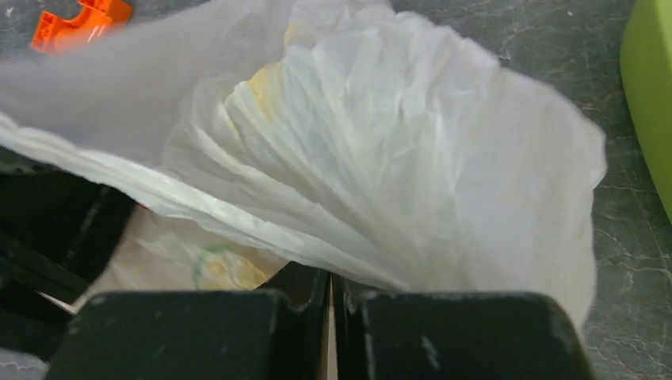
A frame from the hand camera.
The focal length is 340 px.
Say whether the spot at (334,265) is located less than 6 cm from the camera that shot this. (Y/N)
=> N
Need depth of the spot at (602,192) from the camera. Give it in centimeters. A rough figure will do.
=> 18 cm
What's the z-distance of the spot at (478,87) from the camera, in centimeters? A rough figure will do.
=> 20 cm
